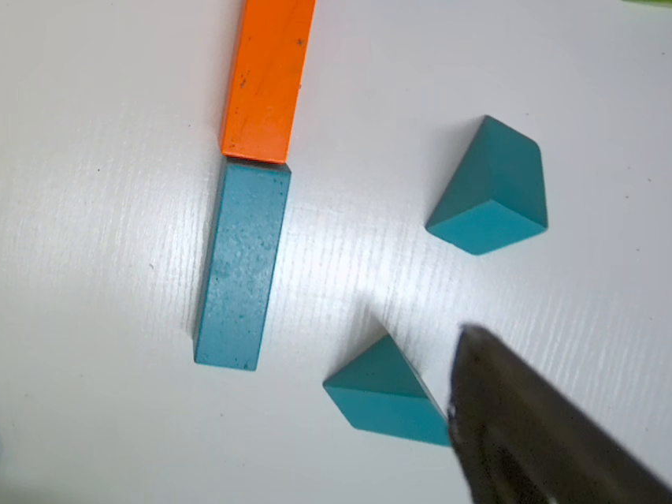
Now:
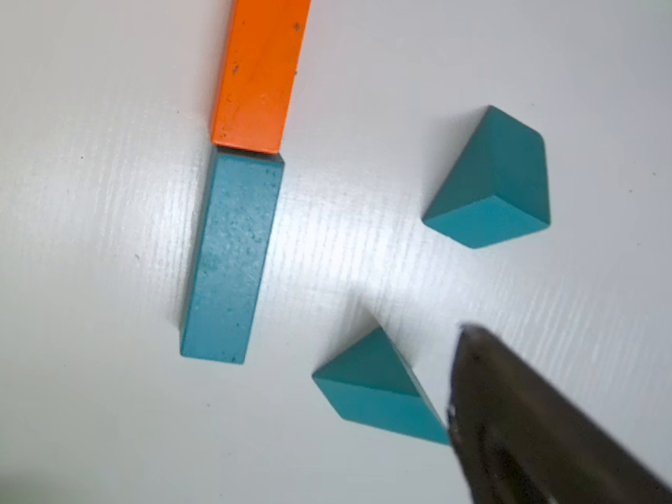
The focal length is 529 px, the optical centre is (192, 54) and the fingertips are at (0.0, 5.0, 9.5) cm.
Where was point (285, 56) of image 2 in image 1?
[289, 70]
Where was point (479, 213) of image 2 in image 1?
[479, 218]
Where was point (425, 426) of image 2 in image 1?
[431, 430]
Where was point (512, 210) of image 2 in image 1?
[510, 214]
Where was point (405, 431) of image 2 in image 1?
[412, 436]
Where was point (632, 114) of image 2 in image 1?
[623, 121]
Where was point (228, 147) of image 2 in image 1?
[237, 158]
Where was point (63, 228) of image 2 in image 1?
[81, 238]
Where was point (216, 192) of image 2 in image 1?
[226, 201]
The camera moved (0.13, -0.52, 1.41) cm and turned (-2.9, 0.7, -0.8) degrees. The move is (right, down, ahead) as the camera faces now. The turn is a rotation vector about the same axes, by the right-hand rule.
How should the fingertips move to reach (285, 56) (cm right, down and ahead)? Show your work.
In image 1: (289, 70)
Lens distortion: small, but non-square pixels can throw off triangulation
Depth ≈ 21.0 cm
Right of the camera = (x - centre x) × depth / focal length = (285 - 192) × 21.0 / 529 = 3.7 cm
Down from the camera = (y - centre y) × depth / focal length = (56 - 54) × 21.0 / 529 = 0.1 cm
From the fingertips = (right, down, depth) - fingertips = (3.7, 0.1, 21.0) - (0.0, 5.0, 9.5) = (3.7, -4.9, 11.5) cm
Would the fingertips close on that exact spot? no
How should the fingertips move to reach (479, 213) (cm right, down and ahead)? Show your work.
In image 1: (479, 218)
Lens distortion: small
Corrected for the turn = (479, 218) rotated by (2.9, -0.7, 0.8) degrees = (465, 192)
Shift in y = 192 - 213 = -21 px
Pixels from centre = 192 - 54 = 138 px
Depth = (focal length × move down - pixels from centre × move ahead) / shift = (529 × (-0.52) - 138 × 1.41) / (-21) = (-275.08 - 194.58) / (-21) = -469.66 / (-21) = 22.4 cm
Right of the camera ≈ 12.2 cm
Down from the camera ≈ 6.3 cm
From the fingertips = (right, down, depth) - fingertips = (12.2, 6.3, 22.4) - (0.0, 5.0, 9.5) = (12.2, 1.3, 12.9) cm
Would the fingertips close on that exact spot? no
